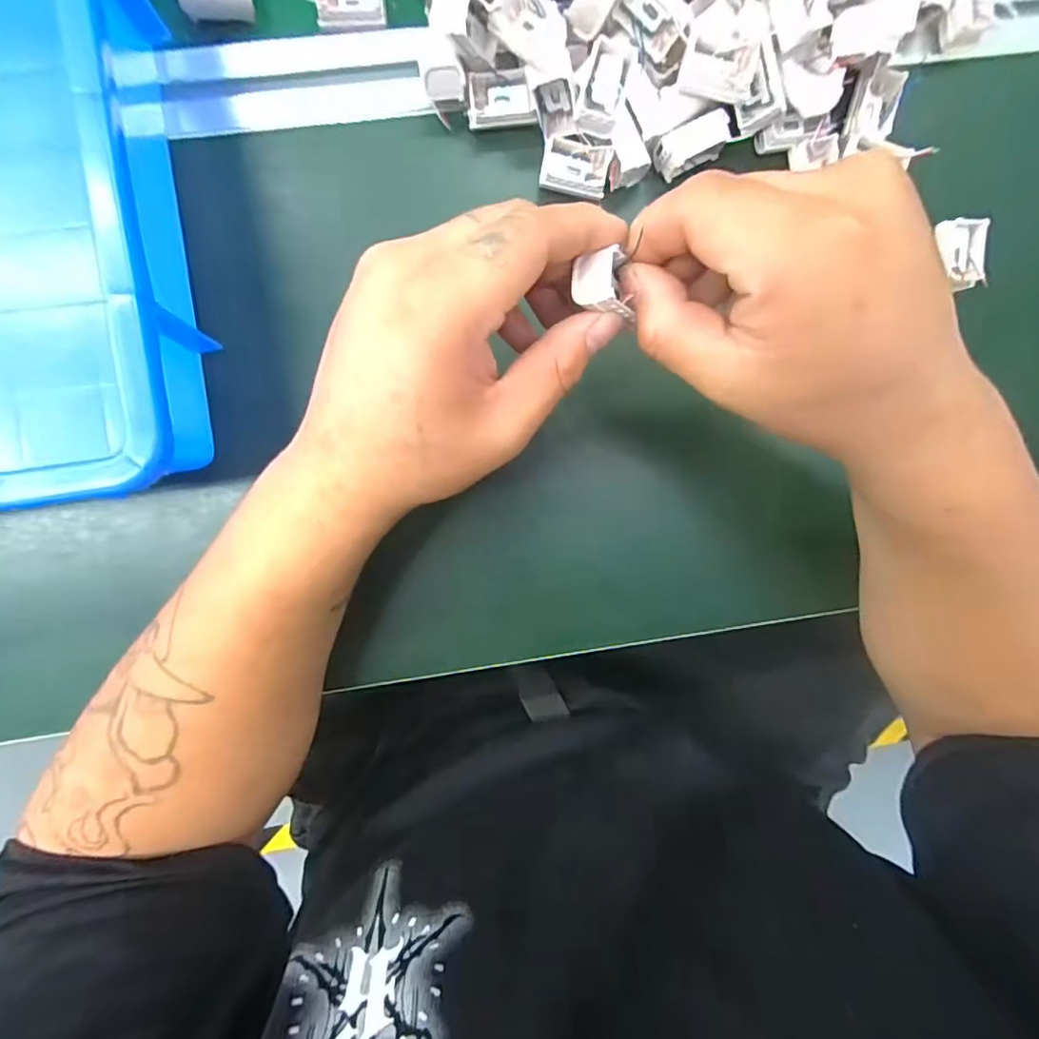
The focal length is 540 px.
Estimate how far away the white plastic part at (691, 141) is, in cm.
27.7
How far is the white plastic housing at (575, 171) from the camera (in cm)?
27.6
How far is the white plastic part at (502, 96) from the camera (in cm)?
27.1
